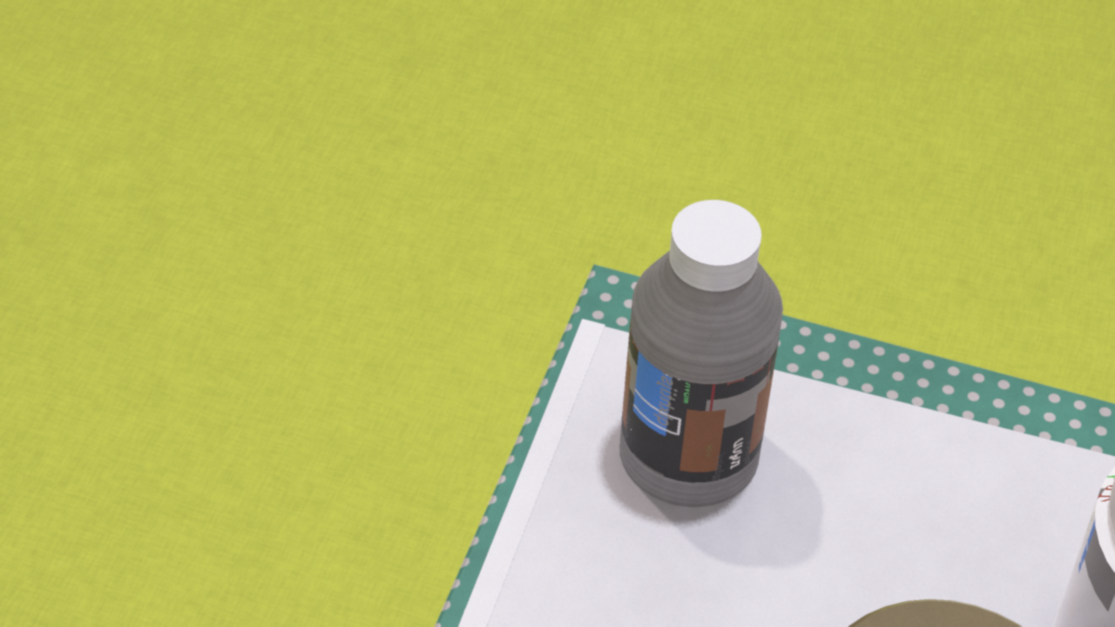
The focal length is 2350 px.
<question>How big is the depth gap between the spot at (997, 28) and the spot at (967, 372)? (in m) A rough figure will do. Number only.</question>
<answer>1.2</answer>
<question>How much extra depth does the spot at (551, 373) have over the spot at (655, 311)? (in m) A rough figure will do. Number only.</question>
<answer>0.5</answer>
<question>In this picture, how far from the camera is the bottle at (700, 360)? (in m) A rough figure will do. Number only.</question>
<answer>0.8</answer>
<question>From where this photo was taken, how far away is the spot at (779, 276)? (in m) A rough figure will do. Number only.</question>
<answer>2.2</answer>
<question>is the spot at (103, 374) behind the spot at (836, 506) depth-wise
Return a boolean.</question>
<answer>True</answer>
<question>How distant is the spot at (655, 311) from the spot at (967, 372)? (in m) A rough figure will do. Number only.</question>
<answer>0.5</answer>
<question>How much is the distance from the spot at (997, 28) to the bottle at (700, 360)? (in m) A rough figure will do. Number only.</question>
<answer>1.7</answer>
